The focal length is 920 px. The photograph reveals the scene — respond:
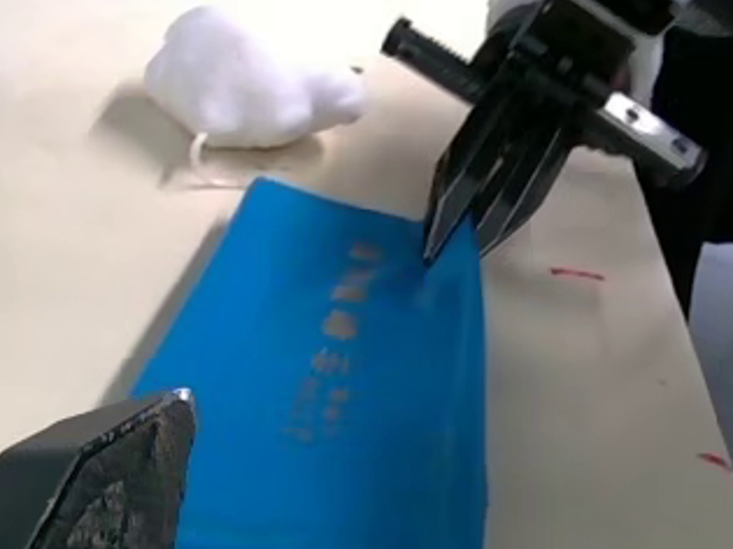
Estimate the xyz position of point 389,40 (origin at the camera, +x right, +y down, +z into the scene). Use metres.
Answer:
(0.009, -0.084, 0.333)

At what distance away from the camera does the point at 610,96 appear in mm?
305

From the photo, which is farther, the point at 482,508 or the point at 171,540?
the point at 482,508

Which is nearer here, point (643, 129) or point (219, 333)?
point (219, 333)

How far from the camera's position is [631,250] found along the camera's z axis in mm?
354

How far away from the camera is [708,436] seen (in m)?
0.260

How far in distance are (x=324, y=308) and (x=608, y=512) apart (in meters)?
0.096

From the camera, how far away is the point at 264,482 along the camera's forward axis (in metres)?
0.199

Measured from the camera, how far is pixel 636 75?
1.009ft

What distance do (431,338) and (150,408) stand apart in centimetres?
16.7

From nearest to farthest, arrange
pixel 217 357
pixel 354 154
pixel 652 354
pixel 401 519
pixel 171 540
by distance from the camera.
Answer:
pixel 171 540, pixel 401 519, pixel 217 357, pixel 652 354, pixel 354 154

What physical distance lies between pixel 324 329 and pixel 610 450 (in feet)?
0.285

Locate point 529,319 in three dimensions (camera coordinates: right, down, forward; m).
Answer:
(0.055, 0.015, 0.303)

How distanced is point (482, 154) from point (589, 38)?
0.051 meters

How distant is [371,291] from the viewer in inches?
10.71

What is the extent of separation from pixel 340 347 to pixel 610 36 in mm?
140

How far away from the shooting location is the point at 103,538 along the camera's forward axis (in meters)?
0.075

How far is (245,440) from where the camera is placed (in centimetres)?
21.2

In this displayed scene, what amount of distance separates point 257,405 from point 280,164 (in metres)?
0.169

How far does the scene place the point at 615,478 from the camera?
24.1 cm

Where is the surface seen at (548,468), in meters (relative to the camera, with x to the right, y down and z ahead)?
(0.049, 0.052, 0.242)

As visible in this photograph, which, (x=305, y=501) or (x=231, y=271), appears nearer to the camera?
(x=305, y=501)

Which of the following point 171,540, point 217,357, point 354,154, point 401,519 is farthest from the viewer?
point 354,154
